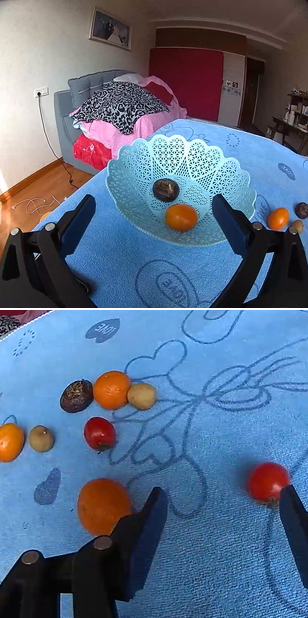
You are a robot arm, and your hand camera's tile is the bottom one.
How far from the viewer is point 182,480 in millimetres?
184

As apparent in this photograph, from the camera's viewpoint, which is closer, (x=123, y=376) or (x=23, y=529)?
(x=23, y=529)

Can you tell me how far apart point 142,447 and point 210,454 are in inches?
2.27

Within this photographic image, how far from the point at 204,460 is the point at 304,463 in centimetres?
7.2

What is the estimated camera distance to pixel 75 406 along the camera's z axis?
26.5 cm

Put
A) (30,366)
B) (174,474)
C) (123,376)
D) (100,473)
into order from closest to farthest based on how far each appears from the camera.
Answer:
(174,474) → (100,473) → (123,376) → (30,366)

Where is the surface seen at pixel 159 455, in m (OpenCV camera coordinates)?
(0.004, -0.007, 0.202)

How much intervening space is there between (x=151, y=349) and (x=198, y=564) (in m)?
0.247

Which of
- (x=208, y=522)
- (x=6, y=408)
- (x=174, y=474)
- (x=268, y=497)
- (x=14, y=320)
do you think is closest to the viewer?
(x=268, y=497)

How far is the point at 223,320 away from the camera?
0.925 feet

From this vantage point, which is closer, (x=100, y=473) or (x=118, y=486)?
(x=118, y=486)

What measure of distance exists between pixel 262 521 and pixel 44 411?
0.870 feet

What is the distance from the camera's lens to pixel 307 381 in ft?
0.638

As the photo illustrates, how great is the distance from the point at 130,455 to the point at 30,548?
119 millimetres

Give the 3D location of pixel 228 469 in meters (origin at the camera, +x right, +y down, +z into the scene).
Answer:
(0.052, 0.005, 0.176)

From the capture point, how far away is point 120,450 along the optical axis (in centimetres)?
21.9

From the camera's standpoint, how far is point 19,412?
313 mm

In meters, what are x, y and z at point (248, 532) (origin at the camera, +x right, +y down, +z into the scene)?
(0.055, 0.043, 0.147)

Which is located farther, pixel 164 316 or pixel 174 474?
pixel 164 316

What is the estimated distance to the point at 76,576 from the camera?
0.071 meters

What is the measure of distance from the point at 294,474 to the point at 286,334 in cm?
18.8

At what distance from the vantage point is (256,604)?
0.402ft

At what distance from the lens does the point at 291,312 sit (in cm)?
26.6
